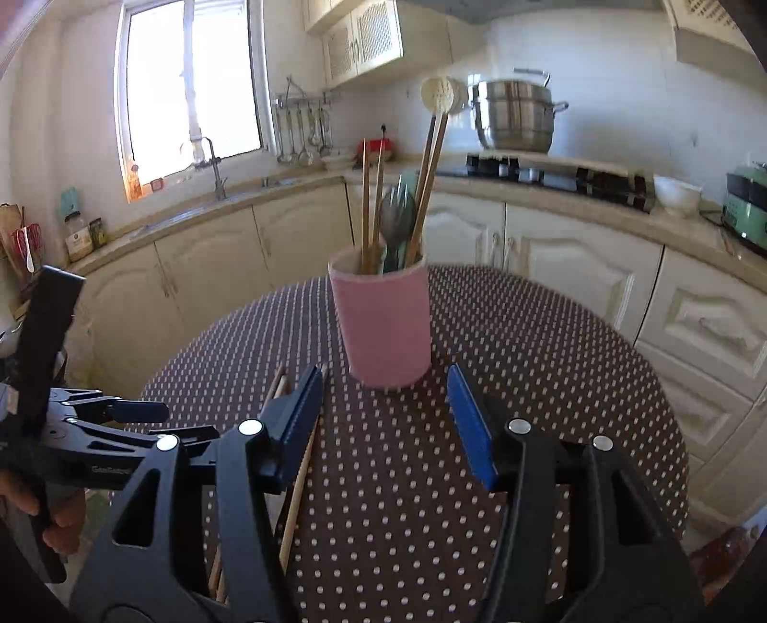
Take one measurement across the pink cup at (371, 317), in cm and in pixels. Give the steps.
True size ~ 7.5 cm
Edge pixels: (337, 319), (430, 315)
Size in the image = sqrt((430 - 337)**2 + (319 - 315)**2) = 93 px
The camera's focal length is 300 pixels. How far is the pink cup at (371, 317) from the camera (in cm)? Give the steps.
Distance from the camera = focal length * true size / size in the image = 300 * 7.5 / 93 = 24.2 cm
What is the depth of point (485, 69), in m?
0.985
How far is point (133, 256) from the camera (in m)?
0.791
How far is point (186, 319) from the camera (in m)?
1.004
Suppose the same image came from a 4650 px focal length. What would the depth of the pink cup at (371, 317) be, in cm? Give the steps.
Distance from the camera = focal length * true size / size in the image = 4650 * 7.5 / 93 = 375.0 cm
